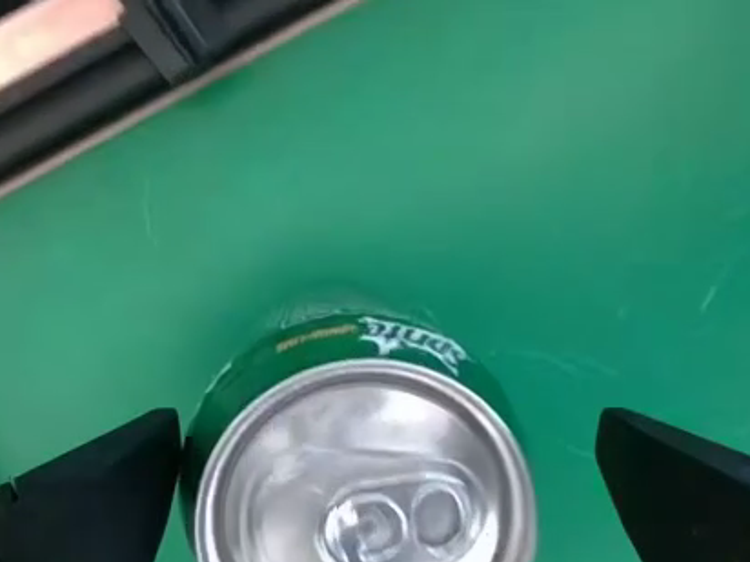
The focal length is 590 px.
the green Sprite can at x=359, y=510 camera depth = 4 inches
